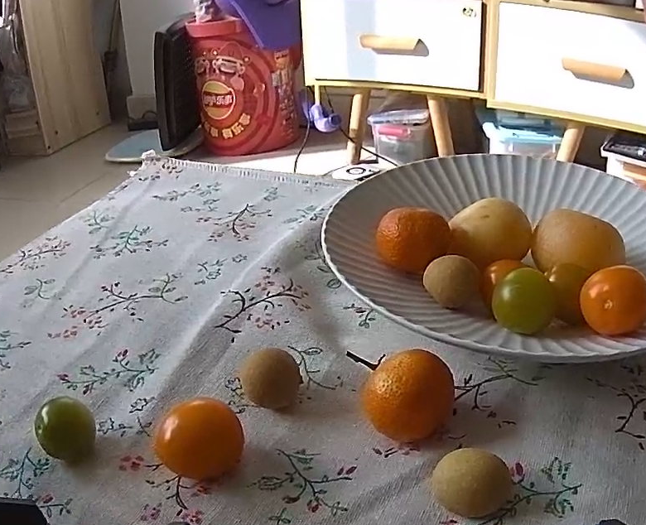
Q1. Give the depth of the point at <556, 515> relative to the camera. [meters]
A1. 0.193 m.

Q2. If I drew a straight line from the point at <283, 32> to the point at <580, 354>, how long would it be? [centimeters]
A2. 125.3 cm.

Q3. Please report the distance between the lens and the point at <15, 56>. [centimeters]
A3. 159.6 cm.

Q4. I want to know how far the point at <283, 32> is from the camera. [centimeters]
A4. 132.8 cm.

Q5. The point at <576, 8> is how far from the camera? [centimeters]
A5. 97.1 cm.

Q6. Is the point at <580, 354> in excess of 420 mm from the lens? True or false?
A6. False.

